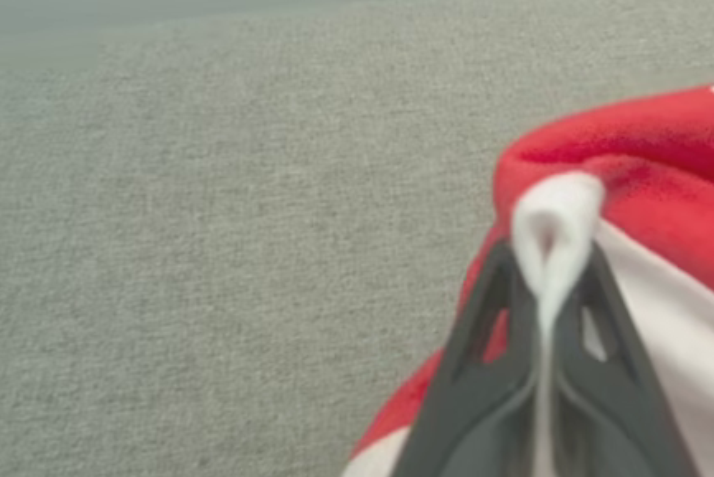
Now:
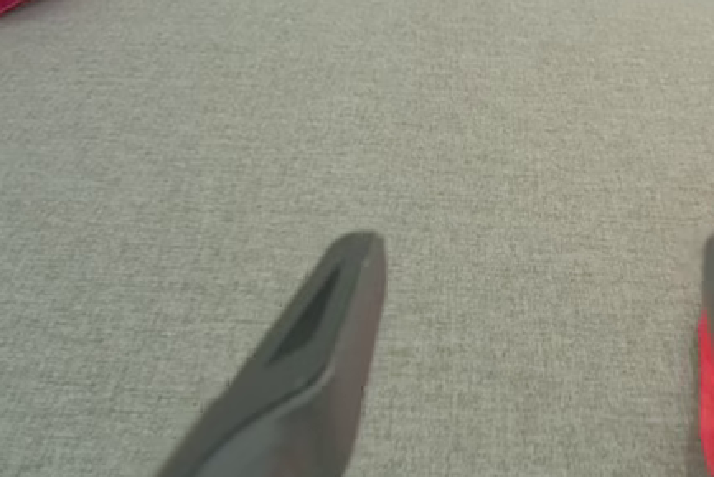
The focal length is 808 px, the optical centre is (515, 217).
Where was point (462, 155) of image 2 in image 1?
[195, 450]
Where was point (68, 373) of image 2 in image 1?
out of view
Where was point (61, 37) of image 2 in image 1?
out of view
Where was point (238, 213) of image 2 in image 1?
out of view
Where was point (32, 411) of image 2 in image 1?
out of view
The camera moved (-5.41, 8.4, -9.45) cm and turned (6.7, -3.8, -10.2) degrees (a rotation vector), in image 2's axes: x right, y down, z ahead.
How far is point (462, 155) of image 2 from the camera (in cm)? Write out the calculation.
Same point in image 1: (195, 450)
Lens distortion: small
With the camera's turn undone = (195, 450) rotated by (-6.7, 3.8, 10.2) degrees = (200, 491)
Parallax in y = 491 - 155 = 336 px
Pixels from centre = 491 - 217 = 274 px
Depth = (focal length * move down - pixels from centre * move ahead) / parallax = (808 * 8.4 - 274 * (-9.45)) / 336 = (6787.2 - (-2589.3)) / 336 = 9376.5 / 336 = 27.9 cm
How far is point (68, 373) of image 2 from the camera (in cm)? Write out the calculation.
Same point in image 1: out of view, so can't triangulate
Estimated depth: about 19.9 cm
